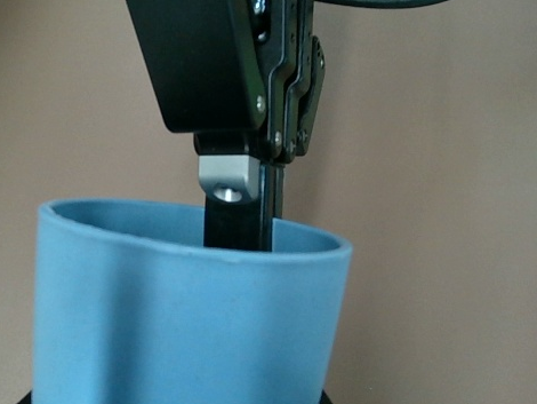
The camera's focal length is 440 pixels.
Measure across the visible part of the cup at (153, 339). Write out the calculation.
Actual size ≈ 7.2 cm
Edge pixels: (35, 336), (332, 344)
Size in pixels = √((332 − 35)² + (344 − 336)²) = 297 px
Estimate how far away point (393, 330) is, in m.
0.48
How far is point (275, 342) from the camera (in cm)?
9.7
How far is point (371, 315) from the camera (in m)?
0.48
